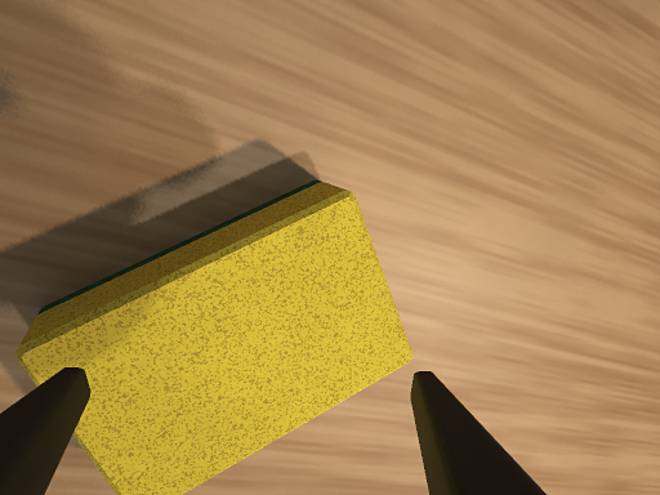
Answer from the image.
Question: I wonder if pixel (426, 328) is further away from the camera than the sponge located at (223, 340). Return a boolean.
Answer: True

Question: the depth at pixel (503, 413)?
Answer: Roughly 25.8 cm

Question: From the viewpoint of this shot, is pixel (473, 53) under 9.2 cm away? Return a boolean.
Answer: False

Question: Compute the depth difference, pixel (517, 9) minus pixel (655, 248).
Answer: Roughly -6.4 cm

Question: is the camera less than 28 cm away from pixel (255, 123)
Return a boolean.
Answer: True

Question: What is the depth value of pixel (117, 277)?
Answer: Roughly 16.6 cm

